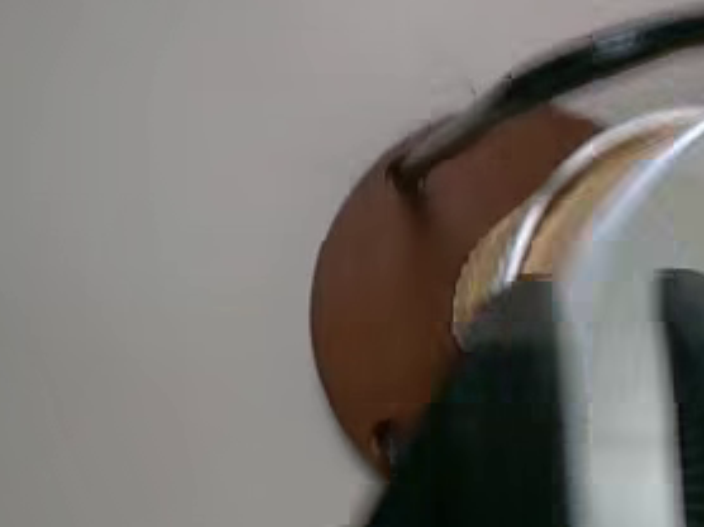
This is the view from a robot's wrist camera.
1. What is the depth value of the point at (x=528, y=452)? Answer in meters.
0.069
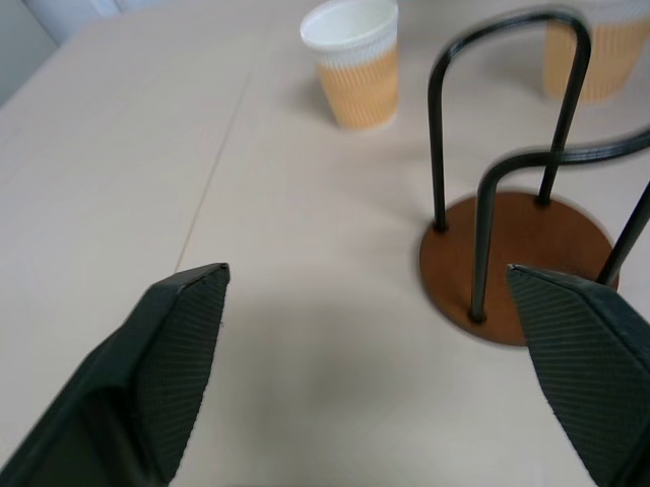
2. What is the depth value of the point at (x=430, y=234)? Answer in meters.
0.255
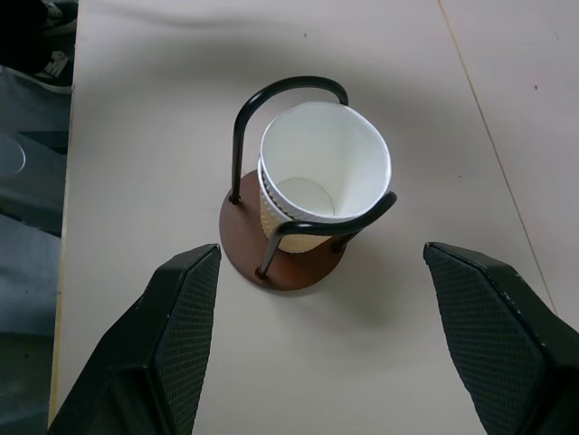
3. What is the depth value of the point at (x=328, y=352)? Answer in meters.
0.271
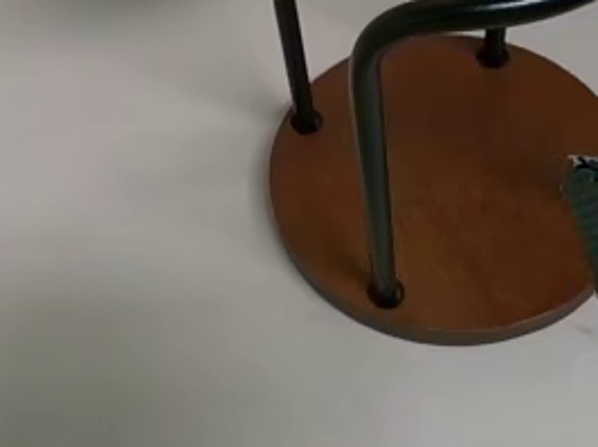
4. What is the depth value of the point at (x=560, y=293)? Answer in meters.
0.254
